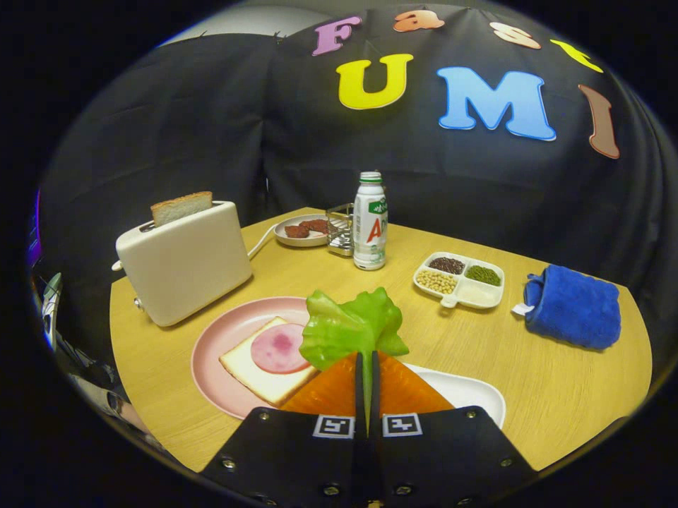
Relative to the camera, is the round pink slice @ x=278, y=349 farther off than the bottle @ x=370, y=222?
no
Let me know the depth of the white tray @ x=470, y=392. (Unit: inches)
6.3 in
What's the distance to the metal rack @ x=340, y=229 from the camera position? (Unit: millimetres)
498 mm
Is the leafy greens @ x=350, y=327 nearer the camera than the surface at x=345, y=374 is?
no
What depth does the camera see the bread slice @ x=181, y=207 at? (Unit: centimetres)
28.8 cm
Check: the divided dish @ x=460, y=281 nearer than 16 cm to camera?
no
